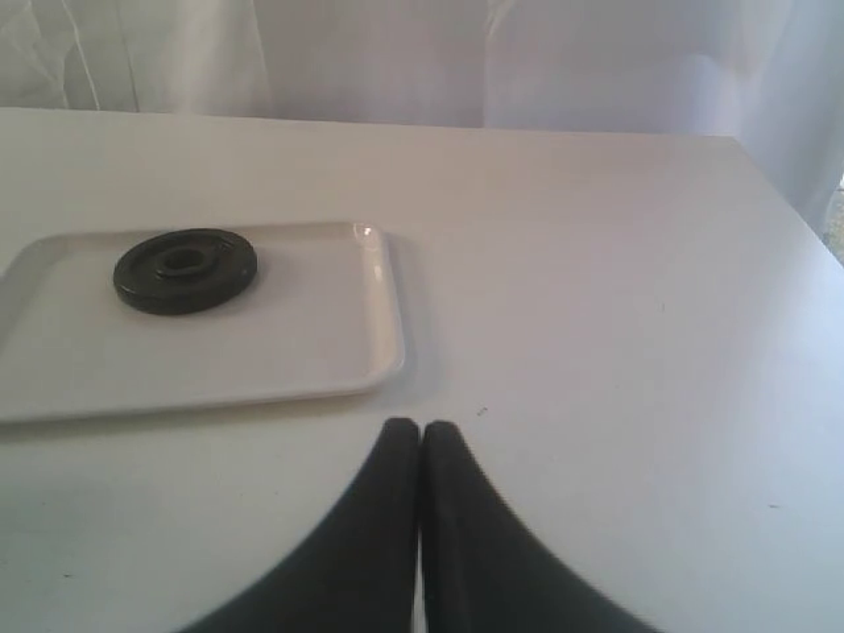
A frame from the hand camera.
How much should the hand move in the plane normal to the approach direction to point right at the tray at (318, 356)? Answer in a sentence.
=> Shift 5.9 centimeters to the left and 10.6 centimeters down.
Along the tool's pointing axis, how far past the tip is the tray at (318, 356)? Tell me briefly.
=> Something like 25.7 centimeters.
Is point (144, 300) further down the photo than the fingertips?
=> No.
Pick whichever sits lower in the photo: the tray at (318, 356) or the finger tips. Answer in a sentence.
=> In the photo, the finger tips appear lower than the tray at (318, 356).
